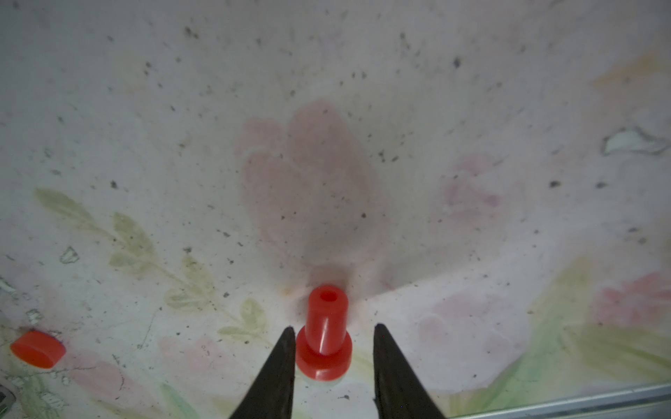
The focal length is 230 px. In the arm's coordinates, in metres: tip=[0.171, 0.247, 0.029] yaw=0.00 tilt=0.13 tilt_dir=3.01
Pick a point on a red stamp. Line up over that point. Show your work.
Red stamp: at (324, 337)
Where the gripper would land: (333, 337)
Gap right in the picture: about -0.004 m
Gap up in the picture: about 0.000 m
Picture right, in the arm's axes = (cos(yaw), sin(yaw)) = (cos(0.00), sin(0.00)) = (1.000, 0.000)
Picture up, in the arm's axes = (-sin(yaw), cos(yaw)) = (0.000, 1.000)
Move = gap right * picture right + gap up * picture up = -0.004 * (1.000, 0.000) + 0.000 * (0.000, 1.000) = (-0.004, 0.000) m
Goal = tip + move = (0.171, 0.247) + (-0.004, 0.000) = (0.167, 0.247) m
Distance to move = sqrt((-0.004)^2 + 0.000^2) = 0.004 m
Already lined up (within 0.02 m)? 0.004 < 0.02, so yes
